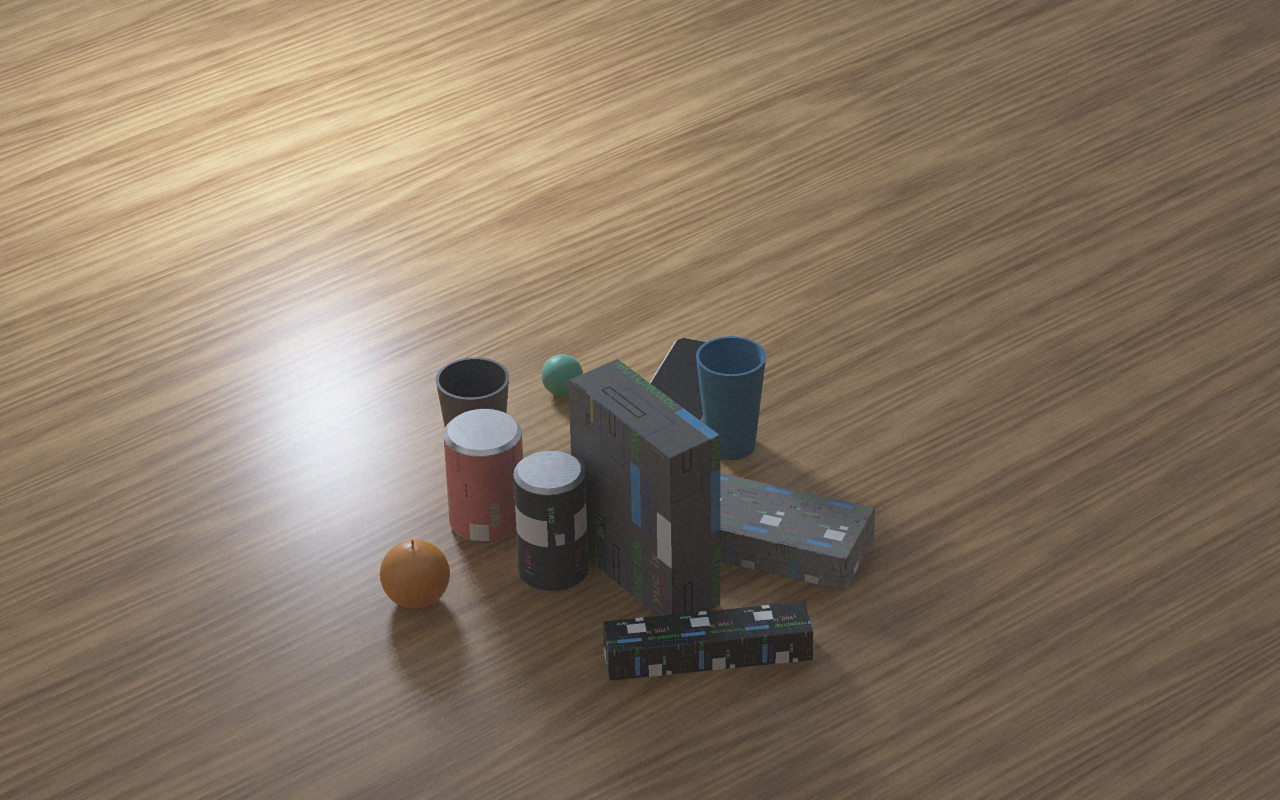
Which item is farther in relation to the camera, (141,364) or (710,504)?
(141,364)

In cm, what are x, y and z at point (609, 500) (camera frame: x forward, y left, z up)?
(283.5, 2.8, -9.3)

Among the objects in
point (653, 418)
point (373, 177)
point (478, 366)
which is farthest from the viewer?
point (373, 177)

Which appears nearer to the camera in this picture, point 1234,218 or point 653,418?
point 653,418

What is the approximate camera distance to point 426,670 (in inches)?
109.68

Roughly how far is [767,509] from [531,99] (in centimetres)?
88.9

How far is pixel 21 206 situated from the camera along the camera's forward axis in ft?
11.33

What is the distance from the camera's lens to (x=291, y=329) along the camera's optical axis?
3241mm

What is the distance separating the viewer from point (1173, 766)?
2.66 m

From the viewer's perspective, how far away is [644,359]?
10.448ft

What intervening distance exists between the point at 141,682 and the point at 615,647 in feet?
1.42

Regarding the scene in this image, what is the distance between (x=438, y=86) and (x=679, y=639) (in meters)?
1.11

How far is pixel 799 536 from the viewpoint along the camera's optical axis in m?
2.88

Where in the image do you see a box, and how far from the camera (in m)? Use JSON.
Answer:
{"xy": [648, 490], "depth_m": 2.767}

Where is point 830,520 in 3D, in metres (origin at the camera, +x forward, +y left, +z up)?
(2.895, -0.180, -0.114)

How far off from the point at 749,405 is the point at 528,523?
0.952 feet

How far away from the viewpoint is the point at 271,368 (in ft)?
10.44

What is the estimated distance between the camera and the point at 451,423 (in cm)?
290.9
